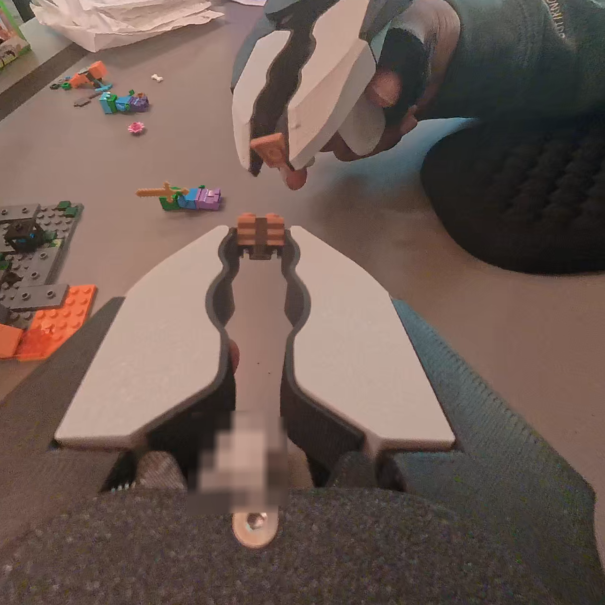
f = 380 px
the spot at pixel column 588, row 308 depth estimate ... 22 cm.
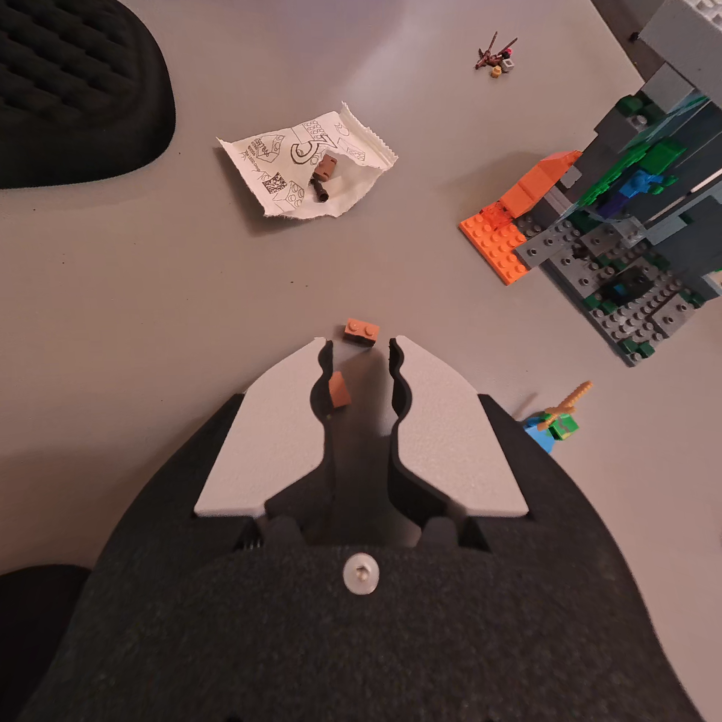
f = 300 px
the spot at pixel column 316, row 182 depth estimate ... 17 cm.
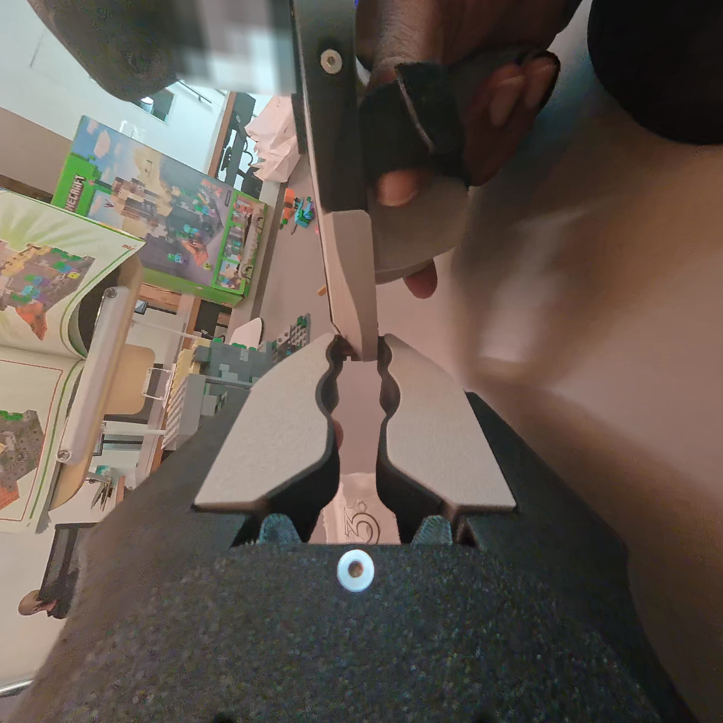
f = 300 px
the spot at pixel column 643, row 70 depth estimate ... 11 cm.
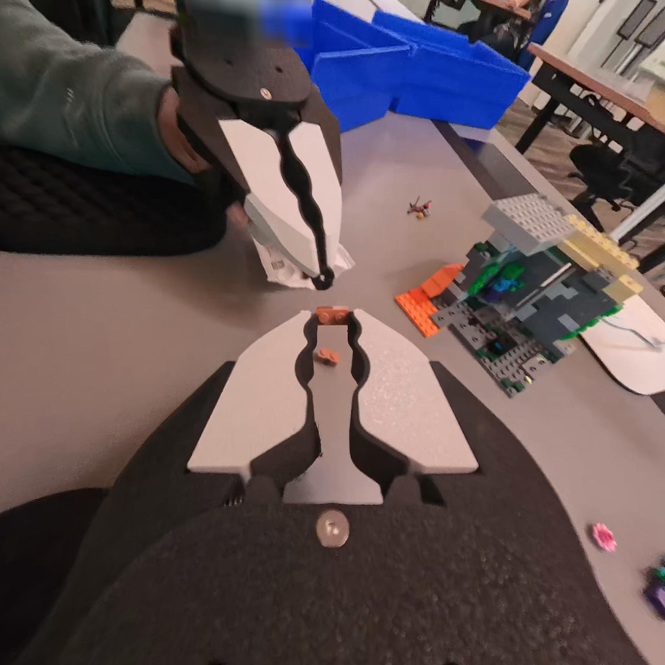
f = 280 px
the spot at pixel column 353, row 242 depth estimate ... 30 cm.
